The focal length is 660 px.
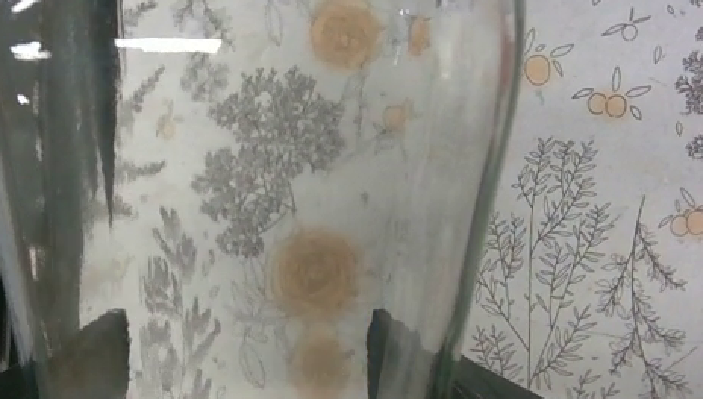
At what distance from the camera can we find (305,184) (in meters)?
0.285

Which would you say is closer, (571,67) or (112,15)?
(112,15)

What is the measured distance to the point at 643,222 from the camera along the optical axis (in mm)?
302

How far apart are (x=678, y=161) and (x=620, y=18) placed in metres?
0.066

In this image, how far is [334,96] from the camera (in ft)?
0.940

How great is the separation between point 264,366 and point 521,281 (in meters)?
0.118

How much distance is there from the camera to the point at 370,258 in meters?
0.287

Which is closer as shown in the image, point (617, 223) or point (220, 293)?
point (220, 293)

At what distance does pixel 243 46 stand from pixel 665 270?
0.206 meters

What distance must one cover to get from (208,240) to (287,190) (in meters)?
0.040

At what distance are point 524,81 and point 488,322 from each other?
0.344 ft

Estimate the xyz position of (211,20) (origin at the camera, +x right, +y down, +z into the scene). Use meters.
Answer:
(-0.061, -0.077, 0.280)

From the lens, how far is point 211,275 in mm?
279

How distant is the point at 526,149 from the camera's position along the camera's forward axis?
29.8 centimetres

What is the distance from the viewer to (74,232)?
0.275m

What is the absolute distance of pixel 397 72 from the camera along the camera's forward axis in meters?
0.290

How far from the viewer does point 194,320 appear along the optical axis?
27.8 cm

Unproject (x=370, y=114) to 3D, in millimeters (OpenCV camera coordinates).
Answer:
(7, -36, 288)

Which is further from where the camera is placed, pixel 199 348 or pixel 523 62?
pixel 523 62

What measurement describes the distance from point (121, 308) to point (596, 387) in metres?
0.210

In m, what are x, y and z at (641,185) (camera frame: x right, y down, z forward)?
(0.123, -0.005, 0.303)
